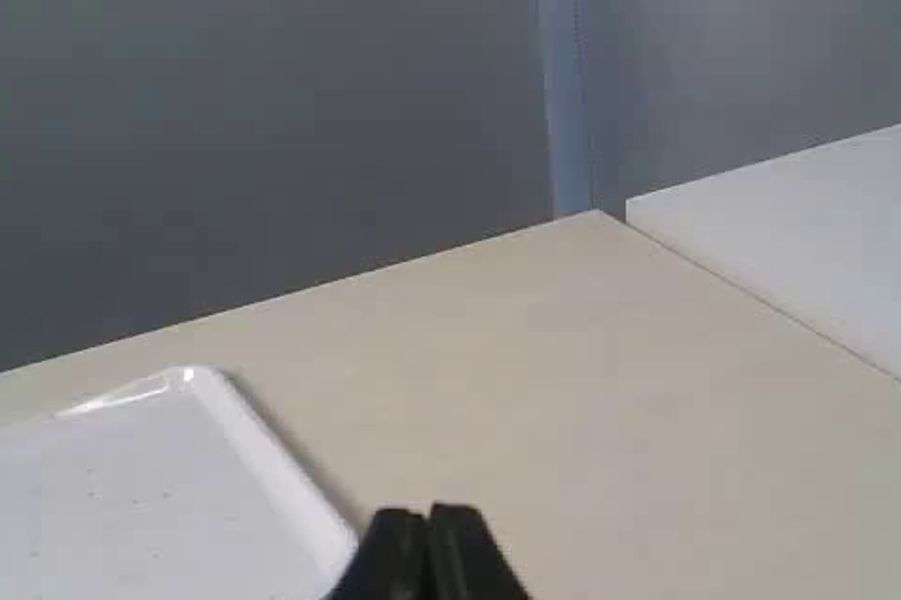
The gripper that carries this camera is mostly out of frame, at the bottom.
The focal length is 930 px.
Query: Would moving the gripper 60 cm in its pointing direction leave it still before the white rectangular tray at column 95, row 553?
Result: No.
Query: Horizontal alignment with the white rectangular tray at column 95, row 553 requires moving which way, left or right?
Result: Left.
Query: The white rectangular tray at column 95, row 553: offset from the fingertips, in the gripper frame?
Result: Left: 16.0 cm, down: 19.2 cm, forward: 28.8 cm.
